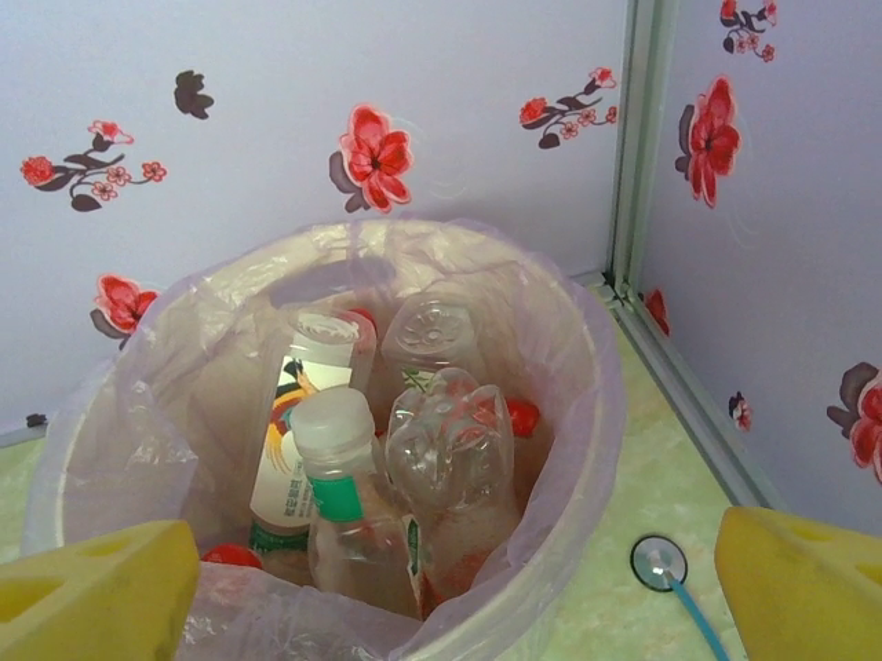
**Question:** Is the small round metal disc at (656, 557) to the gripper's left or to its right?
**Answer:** right

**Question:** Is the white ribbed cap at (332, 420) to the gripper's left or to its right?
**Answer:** left

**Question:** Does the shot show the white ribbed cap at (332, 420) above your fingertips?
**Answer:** Yes.

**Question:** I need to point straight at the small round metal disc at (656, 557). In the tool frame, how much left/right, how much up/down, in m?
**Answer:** It's 0.180 metres right and 0.296 metres down in the gripper's frame.

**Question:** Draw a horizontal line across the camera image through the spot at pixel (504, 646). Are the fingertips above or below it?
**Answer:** The fingertips appear above the spot at pixel (504, 646) in the camera image.

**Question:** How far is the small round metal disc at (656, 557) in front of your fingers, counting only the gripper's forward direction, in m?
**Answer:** About 0.266 metres.

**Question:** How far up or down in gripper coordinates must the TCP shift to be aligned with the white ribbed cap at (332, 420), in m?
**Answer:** The gripper's vertical error to the white ribbed cap at (332, 420), expressed in its own frame, is 0.077 metres down.

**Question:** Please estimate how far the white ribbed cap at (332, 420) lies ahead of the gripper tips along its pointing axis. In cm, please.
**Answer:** About 15.0 centimetres, forward only.

